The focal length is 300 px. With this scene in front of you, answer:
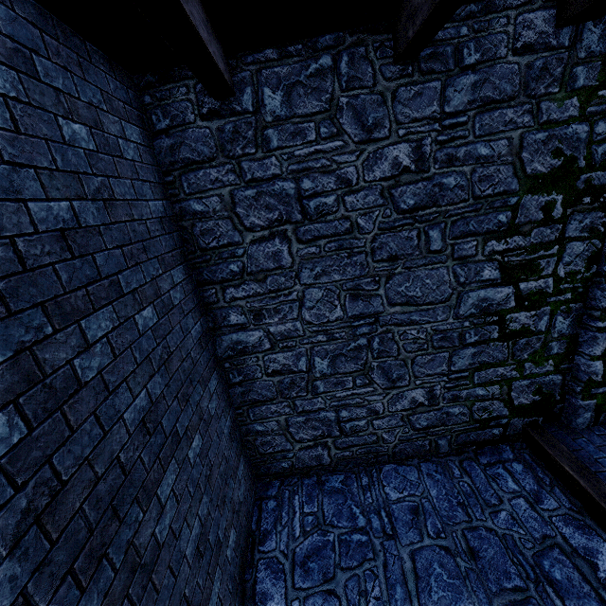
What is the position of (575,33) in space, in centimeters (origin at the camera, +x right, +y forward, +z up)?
(294, 327, 291)

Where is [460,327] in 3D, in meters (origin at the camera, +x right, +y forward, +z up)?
(2.26, 4.35, -0.35)

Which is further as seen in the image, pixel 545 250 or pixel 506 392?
pixel 506 392

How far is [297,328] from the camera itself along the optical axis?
169 inches

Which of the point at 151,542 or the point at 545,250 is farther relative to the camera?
the point at 545,250

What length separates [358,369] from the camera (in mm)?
4539

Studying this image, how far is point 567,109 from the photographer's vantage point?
138 inches

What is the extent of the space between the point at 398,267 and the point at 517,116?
7.03 feet

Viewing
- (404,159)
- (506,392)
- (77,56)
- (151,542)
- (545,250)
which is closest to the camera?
(151,542)

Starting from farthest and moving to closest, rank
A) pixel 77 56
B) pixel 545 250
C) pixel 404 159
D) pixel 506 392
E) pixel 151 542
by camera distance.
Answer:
pixel 506 392 > pixel 545 250 > pixel 404 159 > pixel 77 56 > pixel 151 542

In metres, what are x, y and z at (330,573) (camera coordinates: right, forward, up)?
(0.35, 3.78, -3.38)

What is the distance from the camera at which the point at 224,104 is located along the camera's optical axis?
342 centimetres

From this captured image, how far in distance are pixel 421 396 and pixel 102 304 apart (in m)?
4.39

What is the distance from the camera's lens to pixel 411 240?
3943mm

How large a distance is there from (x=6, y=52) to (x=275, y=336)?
3.49 meters

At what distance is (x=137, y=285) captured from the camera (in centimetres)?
269

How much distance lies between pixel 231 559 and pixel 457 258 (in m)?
4.68

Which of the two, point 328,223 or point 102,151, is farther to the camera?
point 328,223

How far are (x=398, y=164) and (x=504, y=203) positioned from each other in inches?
57.4

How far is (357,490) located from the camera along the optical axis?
4766mm

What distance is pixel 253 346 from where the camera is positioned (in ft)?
14.4

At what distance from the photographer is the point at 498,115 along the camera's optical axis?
3504 millimetres

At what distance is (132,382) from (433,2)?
12.4 ft
